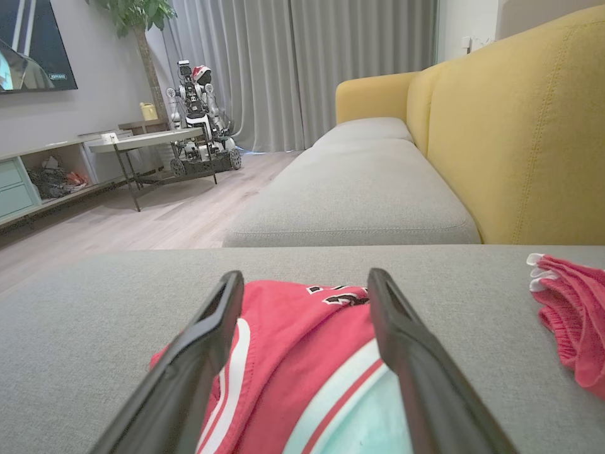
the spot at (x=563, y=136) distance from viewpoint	45.2 cm.
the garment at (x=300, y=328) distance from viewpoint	19.8 cm.
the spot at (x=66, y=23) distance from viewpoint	245.9 cm.
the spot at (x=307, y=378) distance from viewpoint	17.9 cm.
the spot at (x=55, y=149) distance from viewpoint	236.1 cm.
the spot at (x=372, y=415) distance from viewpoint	16.7 cm.
